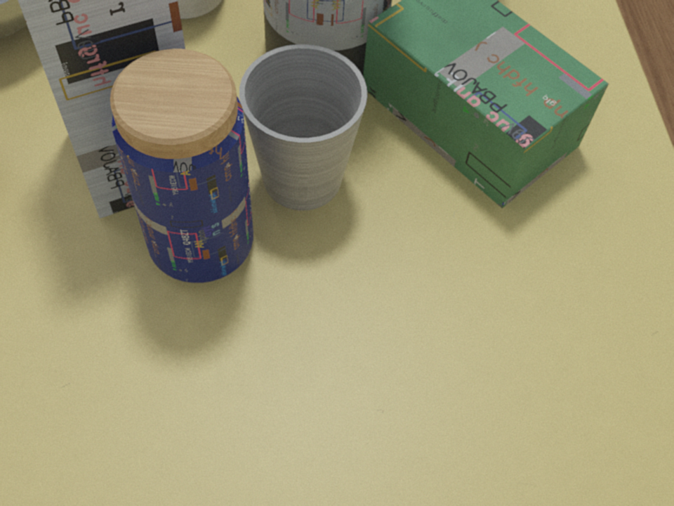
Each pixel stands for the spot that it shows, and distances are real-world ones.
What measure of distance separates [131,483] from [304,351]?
0.12m

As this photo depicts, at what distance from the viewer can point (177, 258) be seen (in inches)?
18.70

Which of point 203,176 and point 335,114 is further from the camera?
point 335,114

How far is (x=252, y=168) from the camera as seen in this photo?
551 mm

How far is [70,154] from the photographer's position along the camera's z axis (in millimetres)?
550

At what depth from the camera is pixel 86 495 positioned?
0.44m

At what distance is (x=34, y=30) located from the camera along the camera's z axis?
388 millimetres

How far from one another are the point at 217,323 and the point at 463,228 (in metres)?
0.17

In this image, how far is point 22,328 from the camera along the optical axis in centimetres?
48.6

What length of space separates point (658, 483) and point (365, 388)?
0.550 feet

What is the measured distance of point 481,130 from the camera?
510 mm

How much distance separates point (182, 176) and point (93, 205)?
0.15 m

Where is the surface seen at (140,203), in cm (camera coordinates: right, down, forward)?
(-10.4, -2.6, 44.1)

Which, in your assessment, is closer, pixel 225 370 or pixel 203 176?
pixel 203 176

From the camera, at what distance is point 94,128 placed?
17.99 inches

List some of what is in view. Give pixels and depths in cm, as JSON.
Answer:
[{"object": "jar", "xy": [185, 162], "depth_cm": 40.1}, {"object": "box", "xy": [481, 89], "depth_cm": 50.8}]

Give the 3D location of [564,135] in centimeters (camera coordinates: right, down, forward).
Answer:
(14.4, -7.4, 52.8)

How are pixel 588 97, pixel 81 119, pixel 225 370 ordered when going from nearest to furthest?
pixel 81 119 < pixel 225 370 < pixel 588 97
